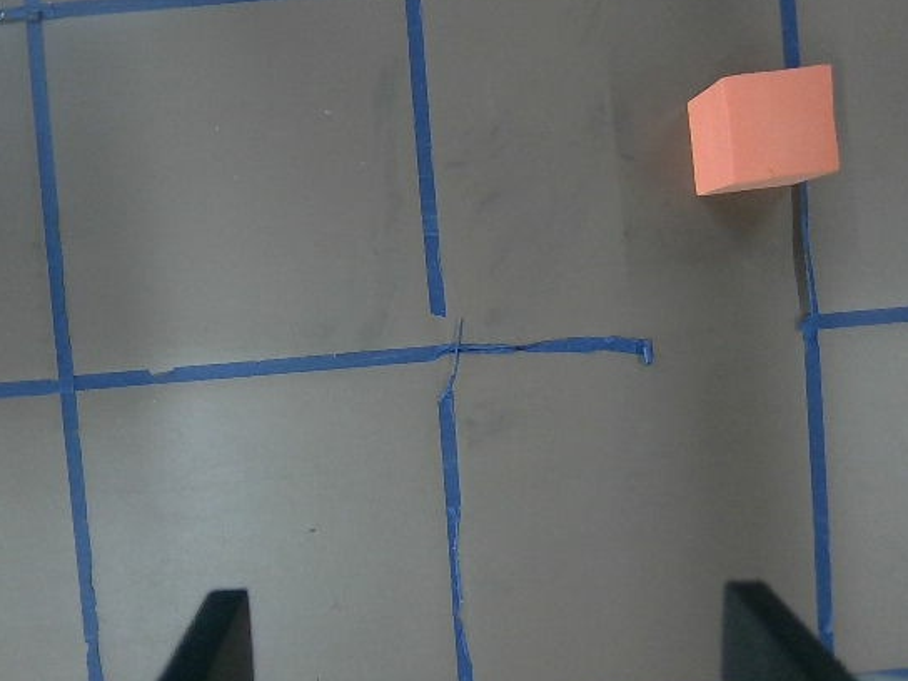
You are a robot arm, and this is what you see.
<question>For alignment with the orange block, what lateral step should the arm take? No need to be exact.</question>
<answer>right: 18 cm</answer>
<question>How far forward along the tool axis does the orange block sit relative to the gripper's fingertips? No need to be exact.</question>
<answer>29 cm</answer>
